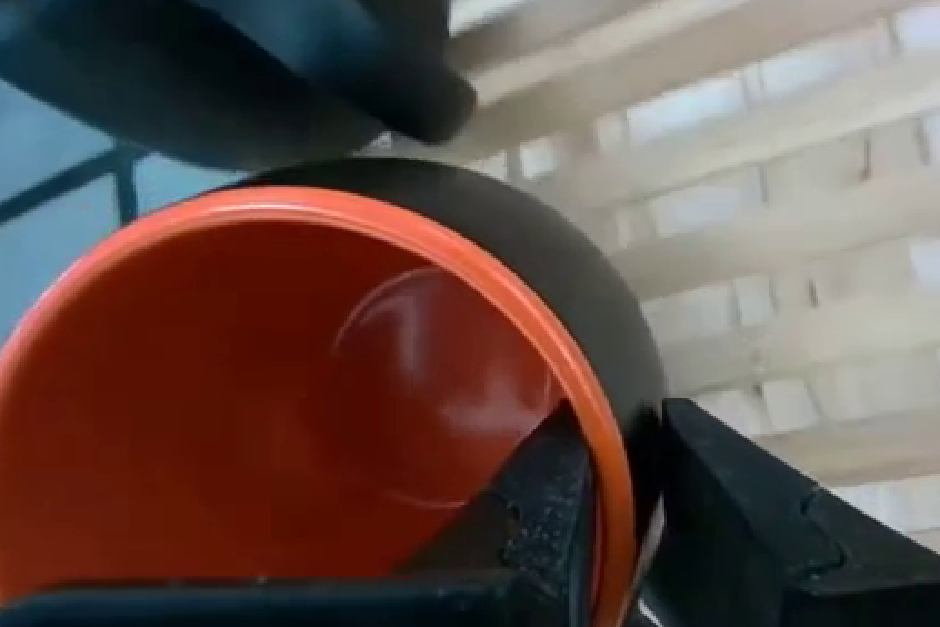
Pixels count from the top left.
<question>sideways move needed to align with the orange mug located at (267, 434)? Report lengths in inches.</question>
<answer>left 2.6</answer>
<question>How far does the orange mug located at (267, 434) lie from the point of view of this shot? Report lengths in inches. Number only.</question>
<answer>5.4</answer>
